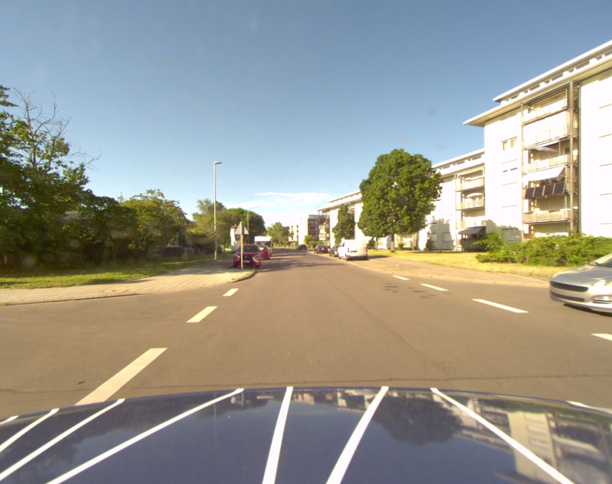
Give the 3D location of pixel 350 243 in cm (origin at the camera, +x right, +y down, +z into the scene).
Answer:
(377, 14, 2472)

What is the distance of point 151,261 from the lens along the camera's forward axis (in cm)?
2358

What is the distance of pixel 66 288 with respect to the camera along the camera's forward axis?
9804 millimetres

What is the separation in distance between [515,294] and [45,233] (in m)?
25.0

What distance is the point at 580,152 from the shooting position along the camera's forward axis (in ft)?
97.8

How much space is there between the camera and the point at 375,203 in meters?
30.1

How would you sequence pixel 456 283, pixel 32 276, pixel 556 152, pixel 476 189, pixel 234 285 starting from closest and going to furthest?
pixel 456 283 → pixel 234 285 → pixel 32 276 → pixel 556 152 → pixel 476 189

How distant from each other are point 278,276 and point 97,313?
878 cm

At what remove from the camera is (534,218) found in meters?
32.2

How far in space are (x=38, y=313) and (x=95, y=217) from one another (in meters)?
15.2

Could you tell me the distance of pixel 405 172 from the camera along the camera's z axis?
94.1ft

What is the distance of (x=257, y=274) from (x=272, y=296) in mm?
7529

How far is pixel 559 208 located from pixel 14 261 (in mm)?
45915

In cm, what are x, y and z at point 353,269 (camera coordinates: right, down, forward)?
(258, 156, 1571)

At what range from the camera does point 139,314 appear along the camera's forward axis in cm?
673

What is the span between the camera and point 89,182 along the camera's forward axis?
771 inches

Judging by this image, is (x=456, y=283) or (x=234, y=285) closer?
(x=456, y=283)

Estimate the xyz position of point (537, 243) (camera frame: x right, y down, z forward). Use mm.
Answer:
(11747, 119, 15130)

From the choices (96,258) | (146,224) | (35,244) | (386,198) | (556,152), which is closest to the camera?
(35,244)

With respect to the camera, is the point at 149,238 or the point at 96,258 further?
the point at 149,238

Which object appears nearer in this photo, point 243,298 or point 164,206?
point 243,298

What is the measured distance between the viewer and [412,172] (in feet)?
95.1

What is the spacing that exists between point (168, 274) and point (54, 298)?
5875 millimetres
